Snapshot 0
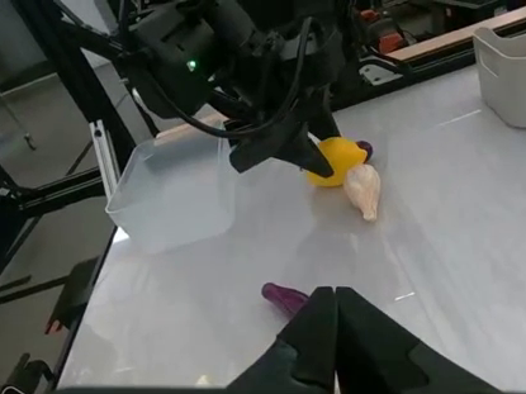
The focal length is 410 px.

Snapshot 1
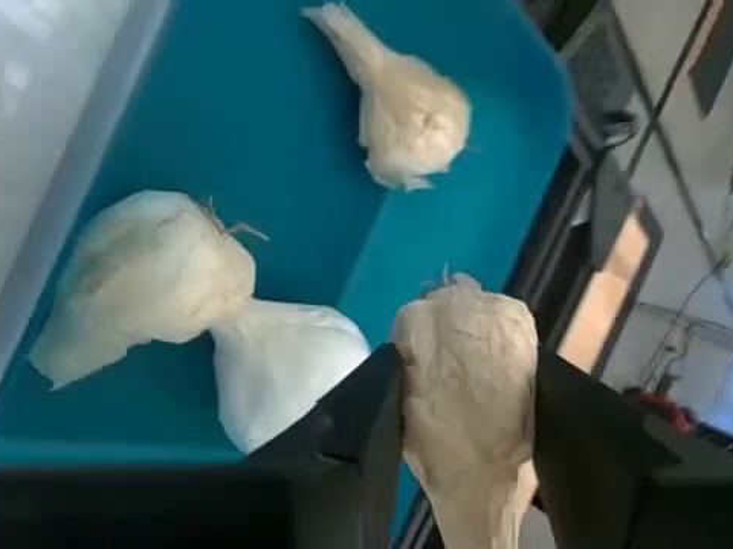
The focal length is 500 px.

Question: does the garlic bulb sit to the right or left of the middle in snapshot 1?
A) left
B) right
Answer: A) left

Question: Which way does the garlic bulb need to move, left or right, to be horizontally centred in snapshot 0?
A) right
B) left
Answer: B) left

